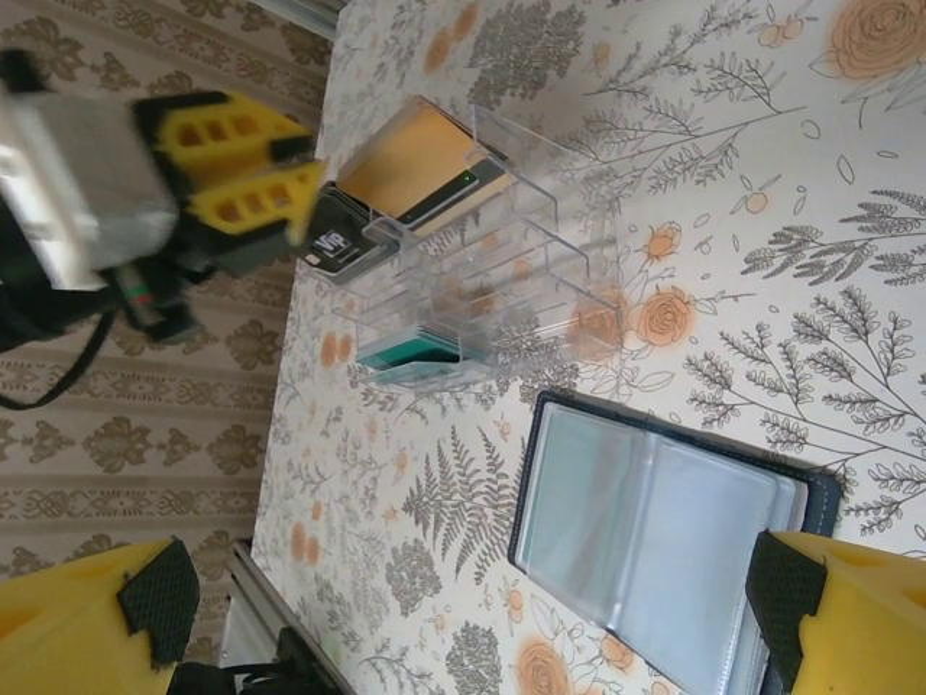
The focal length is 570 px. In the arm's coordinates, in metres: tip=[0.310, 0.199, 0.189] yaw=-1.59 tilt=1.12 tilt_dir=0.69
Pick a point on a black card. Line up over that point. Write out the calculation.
Black card: at (340, 239)
Spot straight below the gripper: (874, 537)
Offset right in the image ≈ -0.228 m
Offset up in the image ≈ 0.185 m
Image right, in the arm's axes = (cos(yaw), sin(yaw)) = (cos(-1.59), sin(-1.59)) = (-0.019, -1.000)
Image up, in the arm's axes = (-sin(yaw), cos(yaw)) = (1.000, -0.019)
Move = offset right × image right + offset up × image up = -0.228 × (-0.019, -1.000) + 0.185 × (1.000, -0.019) = (0.189, 0.224) m
Goal = tip + move = (0.310, 0.199) + (0.189, 0.224) = (0.499, 0.423) m
Length of the move = √(0.189² + 0.224²) = 0.293 m
Lined up before moving (within 0.02 m)? 0.293 ≥ 0.02, so no
